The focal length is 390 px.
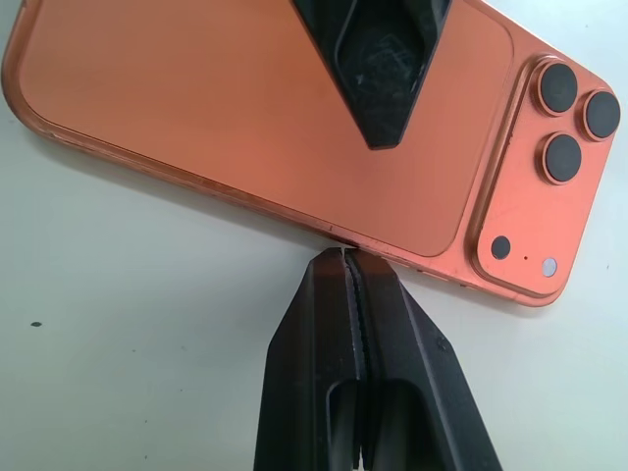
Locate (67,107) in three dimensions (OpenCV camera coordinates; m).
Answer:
(-0.050, -0.026, 0.079)

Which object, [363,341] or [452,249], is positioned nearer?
[363,341]

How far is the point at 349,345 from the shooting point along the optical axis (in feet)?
0.20

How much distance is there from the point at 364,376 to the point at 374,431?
0.41 inches

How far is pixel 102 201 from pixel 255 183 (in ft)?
0.12

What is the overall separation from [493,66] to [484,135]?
0.067ft

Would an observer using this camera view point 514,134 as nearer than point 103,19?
No

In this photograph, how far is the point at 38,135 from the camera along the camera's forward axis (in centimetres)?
8.6

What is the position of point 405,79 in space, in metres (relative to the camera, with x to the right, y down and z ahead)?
(0.017, -0.028, 0.070)

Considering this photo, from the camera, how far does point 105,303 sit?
0.09 m

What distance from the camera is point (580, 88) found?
0.12m

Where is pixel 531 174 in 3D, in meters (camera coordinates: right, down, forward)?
(0.067, -0.018, 0.115)

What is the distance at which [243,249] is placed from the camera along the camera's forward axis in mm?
98

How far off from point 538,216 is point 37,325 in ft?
0.45

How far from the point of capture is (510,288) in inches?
4.52

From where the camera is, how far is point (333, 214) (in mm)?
94

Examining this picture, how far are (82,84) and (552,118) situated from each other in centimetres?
12.8

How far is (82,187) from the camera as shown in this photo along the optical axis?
0.289 feet

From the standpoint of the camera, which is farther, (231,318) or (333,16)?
(231,318)

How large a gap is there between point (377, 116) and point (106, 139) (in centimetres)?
5.6

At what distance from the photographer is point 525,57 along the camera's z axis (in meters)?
0.11
